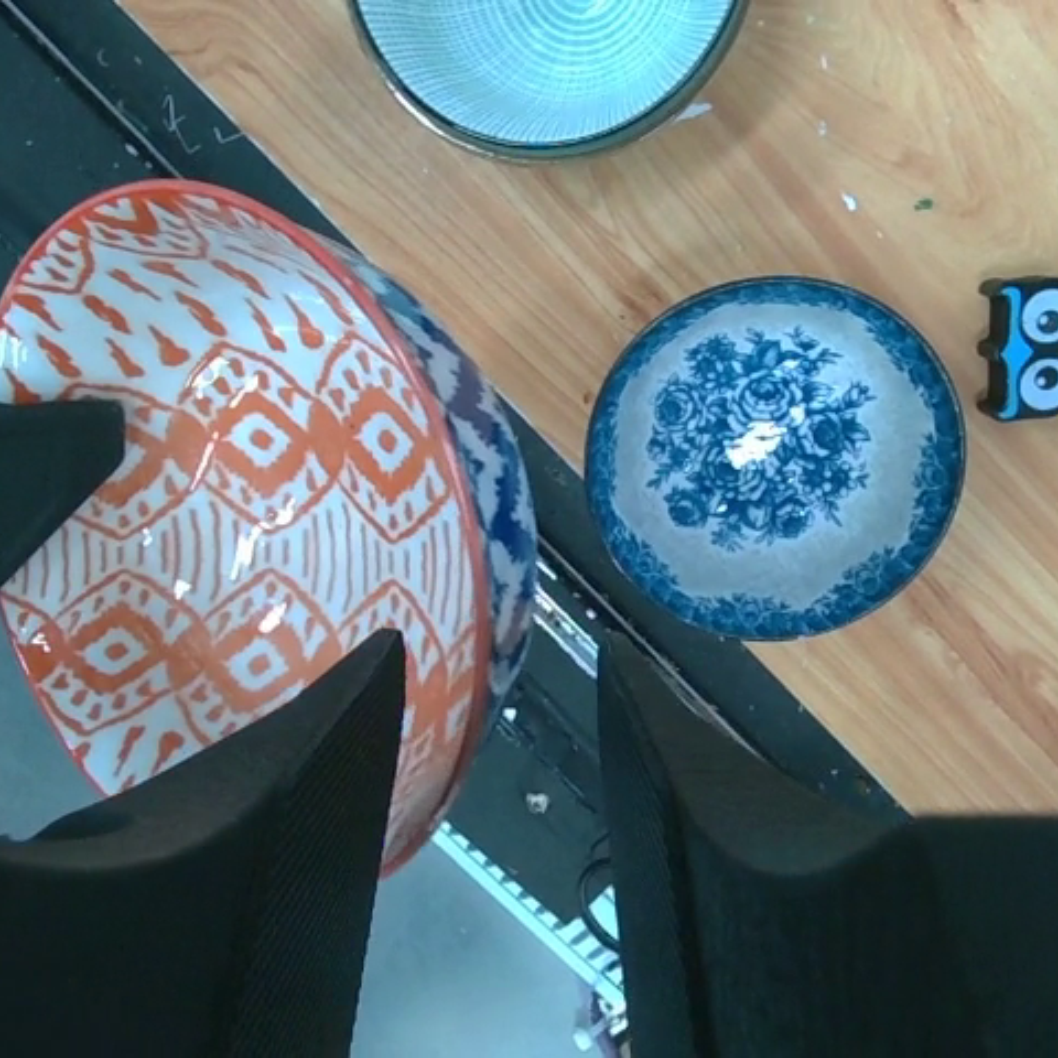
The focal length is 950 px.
Which side, left or right, should the arm veer to deliberately nudge the blue-and-white dish @ (774, 457)?
right
Suppose you stand behind the camera facing the same way. Which shoulder, left or right, is the blue-and-white dish @ (774, 457) farther from?
left
